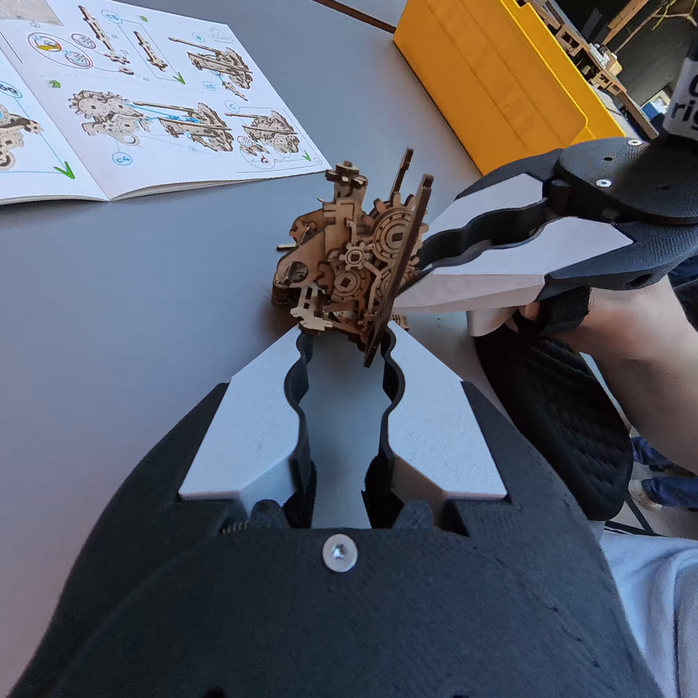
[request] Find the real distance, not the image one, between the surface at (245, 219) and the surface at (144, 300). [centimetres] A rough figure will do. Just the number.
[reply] 8
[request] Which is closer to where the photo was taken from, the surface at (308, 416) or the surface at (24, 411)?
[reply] surface at (24, 411)
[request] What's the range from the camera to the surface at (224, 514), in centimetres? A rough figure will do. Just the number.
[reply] 6
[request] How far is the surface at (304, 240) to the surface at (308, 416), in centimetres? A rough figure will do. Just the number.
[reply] 8
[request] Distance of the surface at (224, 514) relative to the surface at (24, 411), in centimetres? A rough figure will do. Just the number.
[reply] 10
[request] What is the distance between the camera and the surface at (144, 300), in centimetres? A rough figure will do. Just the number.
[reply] 13
